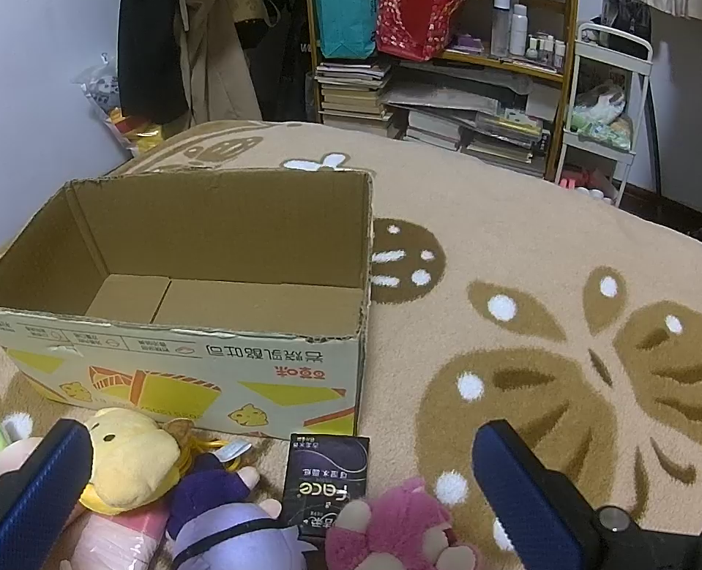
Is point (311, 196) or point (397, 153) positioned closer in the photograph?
point (311, 196)

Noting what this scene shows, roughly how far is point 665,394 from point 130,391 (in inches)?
15.60

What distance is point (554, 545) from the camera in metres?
0.07

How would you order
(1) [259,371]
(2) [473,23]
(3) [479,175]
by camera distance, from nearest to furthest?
(1) [259,371] < (3) [479,175] < (2) [473,23]

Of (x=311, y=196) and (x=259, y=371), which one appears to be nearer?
(x=259, y=371)

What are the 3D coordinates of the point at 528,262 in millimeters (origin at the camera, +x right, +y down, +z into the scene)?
(169, -22, 406)

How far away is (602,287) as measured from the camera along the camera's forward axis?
0.38 m

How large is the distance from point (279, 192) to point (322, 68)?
0.97 metres

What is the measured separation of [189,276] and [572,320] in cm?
33.3

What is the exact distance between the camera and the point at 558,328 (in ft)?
1.14

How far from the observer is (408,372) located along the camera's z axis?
12.48 inches

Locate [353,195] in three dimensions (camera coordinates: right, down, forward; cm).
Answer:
(0.3, -6.2, 31.1)

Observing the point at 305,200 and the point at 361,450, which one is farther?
the point at 305,200

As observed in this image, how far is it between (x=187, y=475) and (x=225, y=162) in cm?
44.3

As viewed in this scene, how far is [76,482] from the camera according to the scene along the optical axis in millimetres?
83

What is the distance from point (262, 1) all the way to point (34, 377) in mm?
1199

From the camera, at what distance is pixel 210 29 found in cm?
104.1

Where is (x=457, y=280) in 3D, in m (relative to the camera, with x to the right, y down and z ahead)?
(0.092, -0.004, 0.385)

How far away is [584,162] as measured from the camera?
112.5 centimetres

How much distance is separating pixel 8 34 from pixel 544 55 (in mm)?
1417

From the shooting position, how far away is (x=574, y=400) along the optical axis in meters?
0.30

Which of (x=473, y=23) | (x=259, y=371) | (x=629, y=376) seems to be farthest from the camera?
(x=473, y=23)

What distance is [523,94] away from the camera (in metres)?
1.07
